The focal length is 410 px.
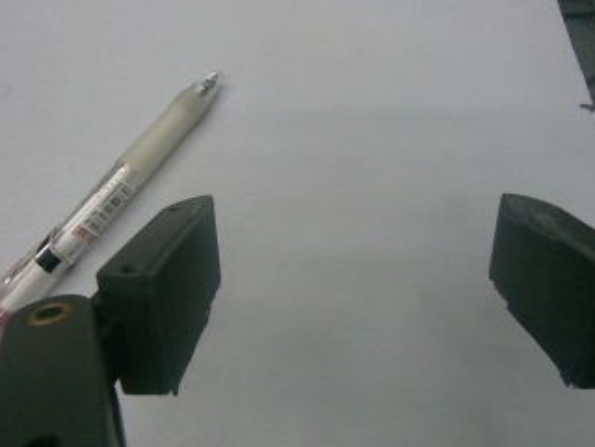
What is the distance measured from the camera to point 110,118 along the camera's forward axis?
17.5 cm

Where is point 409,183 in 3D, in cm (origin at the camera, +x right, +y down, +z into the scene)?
(4.1, -1.4, 14.3)

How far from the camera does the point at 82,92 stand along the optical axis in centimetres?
18.5

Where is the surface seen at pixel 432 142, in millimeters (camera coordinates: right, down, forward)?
(51, -31, 150)

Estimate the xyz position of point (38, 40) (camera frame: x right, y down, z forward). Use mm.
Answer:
(-126, -89, 205)

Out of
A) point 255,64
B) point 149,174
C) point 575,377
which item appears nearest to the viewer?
point 575,377

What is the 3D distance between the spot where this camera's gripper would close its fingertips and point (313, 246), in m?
0.028

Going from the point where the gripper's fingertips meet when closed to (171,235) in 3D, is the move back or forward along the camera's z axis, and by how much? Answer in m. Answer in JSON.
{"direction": "back", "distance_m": 0.030}

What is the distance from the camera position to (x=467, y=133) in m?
0.150

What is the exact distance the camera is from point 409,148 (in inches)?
5.91

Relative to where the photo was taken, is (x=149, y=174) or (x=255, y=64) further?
(x=255, y=64)

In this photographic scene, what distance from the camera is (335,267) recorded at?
132 mm

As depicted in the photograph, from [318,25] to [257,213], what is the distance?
0.101m

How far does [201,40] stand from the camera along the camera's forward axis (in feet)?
0.628

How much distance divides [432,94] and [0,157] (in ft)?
0.582

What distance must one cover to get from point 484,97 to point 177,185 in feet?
0.410

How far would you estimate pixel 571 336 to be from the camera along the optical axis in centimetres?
7.3

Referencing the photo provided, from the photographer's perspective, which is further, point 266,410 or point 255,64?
point 255,64

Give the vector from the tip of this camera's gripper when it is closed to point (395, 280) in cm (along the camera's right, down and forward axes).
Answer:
(1.4, 1.2, 1.7)

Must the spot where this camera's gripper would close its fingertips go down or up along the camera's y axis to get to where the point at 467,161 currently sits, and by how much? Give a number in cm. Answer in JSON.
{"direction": "up", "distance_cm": 2.9}

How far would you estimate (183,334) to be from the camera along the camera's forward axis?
0.080 meters

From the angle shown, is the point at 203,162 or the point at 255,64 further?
the point at 255,64

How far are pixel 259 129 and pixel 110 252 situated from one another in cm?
7.1

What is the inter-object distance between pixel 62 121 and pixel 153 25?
65mm

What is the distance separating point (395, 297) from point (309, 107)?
85 millimetres

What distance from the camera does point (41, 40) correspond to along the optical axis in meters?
0.205

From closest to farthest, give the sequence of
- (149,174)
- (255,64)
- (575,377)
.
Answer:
(575,377) → (149,174) → (255,64)
